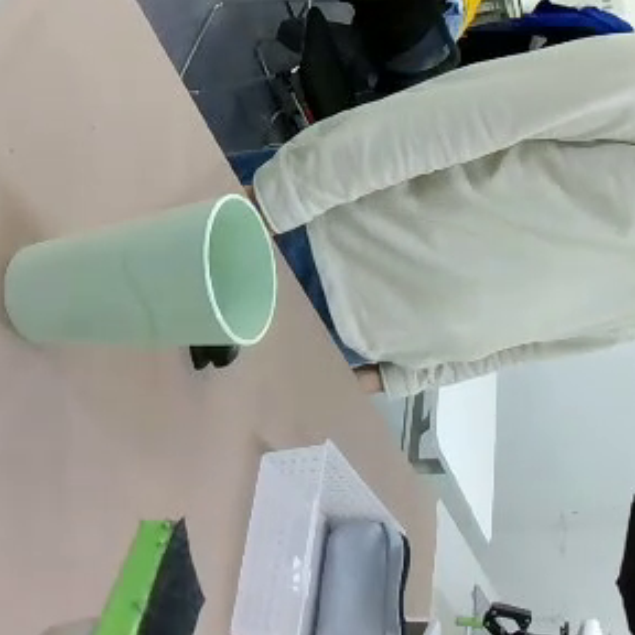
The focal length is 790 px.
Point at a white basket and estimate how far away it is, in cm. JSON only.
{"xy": [307, 488], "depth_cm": 76.6}
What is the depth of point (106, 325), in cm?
45.6
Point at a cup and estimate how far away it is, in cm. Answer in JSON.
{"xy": [184, 274], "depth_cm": 41.9}
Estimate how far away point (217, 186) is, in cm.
76.7
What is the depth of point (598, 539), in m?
3.559
